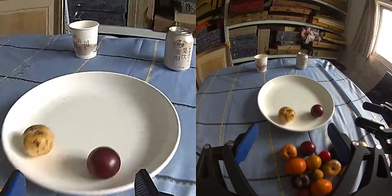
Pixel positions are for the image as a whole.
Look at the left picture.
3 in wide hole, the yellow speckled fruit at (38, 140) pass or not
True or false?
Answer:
True.
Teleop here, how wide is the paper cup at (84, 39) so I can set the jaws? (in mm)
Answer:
Approx. 60 mm.
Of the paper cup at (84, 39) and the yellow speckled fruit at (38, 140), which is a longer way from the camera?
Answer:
The paper cup.
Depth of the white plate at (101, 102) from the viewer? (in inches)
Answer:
Approx. 15.3 in.
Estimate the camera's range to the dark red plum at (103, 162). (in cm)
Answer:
Approx. 24.6 cm.
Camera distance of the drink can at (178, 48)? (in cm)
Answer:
Approx. 43.0 cm.
